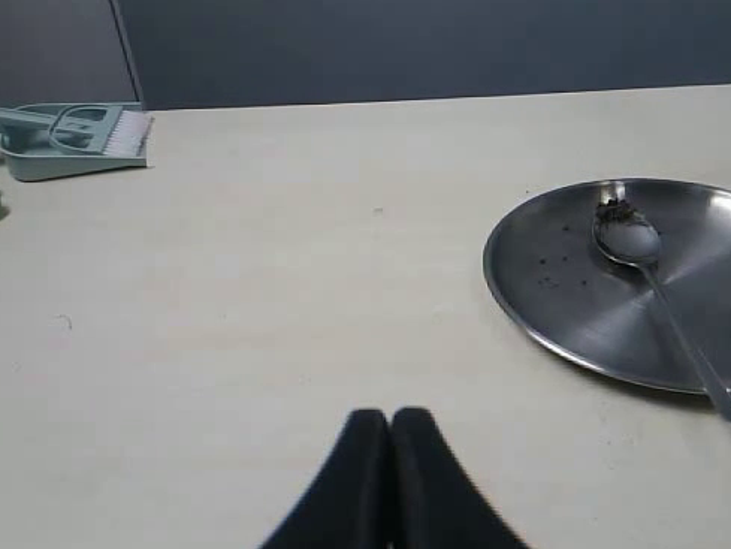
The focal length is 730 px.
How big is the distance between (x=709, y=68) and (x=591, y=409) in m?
0.75

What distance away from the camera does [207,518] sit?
12.49 inches

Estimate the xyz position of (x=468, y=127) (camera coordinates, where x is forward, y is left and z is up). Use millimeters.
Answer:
(615, -87, 123)

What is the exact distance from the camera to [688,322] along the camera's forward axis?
39.5 cm

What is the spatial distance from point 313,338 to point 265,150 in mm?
247

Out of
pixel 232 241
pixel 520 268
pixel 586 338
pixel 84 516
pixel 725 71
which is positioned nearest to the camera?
pixel 84 516

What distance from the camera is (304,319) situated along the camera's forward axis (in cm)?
42.4

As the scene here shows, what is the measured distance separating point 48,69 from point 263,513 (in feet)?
2.92

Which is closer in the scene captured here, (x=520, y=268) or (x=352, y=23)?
(x=520, y=268)

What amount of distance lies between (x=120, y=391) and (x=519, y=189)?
0.989 ft

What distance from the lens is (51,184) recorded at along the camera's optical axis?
0.58 meters

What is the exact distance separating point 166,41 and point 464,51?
0.40 m

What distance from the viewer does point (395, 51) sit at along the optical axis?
0.96 m

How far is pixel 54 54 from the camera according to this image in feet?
3.31

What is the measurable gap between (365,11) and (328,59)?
3.19 inches

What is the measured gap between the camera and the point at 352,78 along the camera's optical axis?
3.254 feet

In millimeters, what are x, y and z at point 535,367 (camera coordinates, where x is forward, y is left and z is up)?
(377, -88, -48)

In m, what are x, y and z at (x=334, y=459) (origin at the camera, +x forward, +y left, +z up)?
(0.097, 0.004, -0.024)

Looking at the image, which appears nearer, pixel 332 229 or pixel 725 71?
pixel 332 229

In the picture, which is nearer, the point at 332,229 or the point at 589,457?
the point at 589,457

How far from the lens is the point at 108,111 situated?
0.66 meters

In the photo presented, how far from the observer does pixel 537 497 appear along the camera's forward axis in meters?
0.31

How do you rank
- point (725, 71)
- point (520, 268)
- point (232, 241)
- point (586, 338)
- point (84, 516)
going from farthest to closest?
point (725, 71) > point (232, 241) > point (520, 268) > point (586, 338) > point (84, 516)
